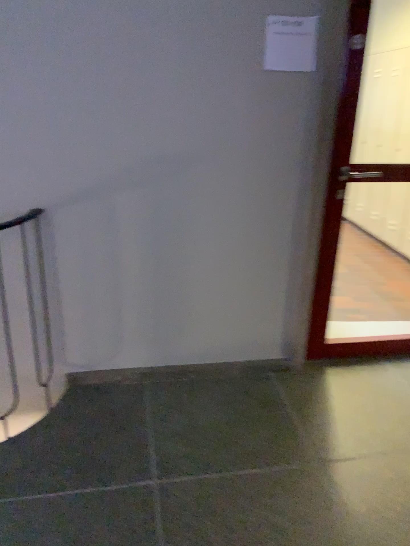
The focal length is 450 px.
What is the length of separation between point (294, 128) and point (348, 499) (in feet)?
5.07

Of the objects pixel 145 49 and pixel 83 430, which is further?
pixel 83 430

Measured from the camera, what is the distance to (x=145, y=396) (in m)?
2.21

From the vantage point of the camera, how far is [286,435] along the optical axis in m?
1.99

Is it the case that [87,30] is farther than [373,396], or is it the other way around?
[373,396]

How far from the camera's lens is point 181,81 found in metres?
1.91

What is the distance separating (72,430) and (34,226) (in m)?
0.92

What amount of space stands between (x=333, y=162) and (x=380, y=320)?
4.56 feet

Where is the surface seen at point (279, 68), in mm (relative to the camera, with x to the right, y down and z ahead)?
(324, -853, 1944)

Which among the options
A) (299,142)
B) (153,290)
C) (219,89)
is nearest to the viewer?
(219,89)

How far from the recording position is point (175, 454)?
6.11ft

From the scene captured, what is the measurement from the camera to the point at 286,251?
2279 mm

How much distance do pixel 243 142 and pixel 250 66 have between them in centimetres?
32

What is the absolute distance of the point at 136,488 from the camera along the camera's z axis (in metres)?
1.69

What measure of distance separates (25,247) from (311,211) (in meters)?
1.36

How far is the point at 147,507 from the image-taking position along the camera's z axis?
1.62m

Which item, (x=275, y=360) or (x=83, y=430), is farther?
(x=275, y=360)

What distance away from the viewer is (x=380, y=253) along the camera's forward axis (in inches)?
172

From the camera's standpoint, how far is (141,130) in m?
1.95

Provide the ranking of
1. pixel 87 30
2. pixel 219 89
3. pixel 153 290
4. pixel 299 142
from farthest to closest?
pixel 153 290
pixel 299 142
pixel 219 89
pixel 87 30

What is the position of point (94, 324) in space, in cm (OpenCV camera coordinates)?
(-54, 28, 224)

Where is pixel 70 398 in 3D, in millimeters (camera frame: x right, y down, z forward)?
(-646, 637, 2189)

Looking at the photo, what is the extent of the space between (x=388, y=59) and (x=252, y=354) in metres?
3.33
